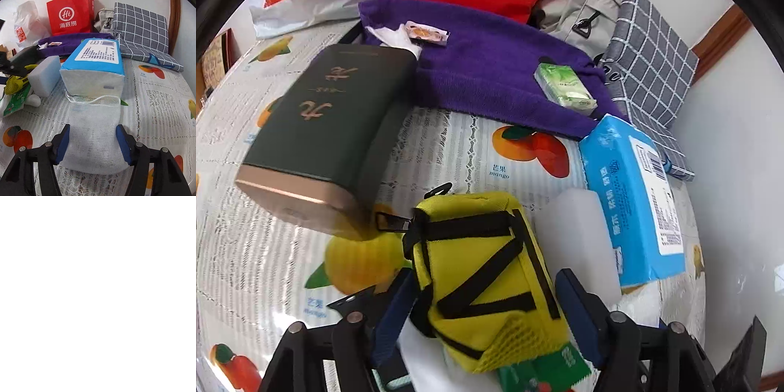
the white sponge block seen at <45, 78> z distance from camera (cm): 13.3
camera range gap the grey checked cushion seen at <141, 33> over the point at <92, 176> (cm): 20.8
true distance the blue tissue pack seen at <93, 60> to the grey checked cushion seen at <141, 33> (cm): 33.5
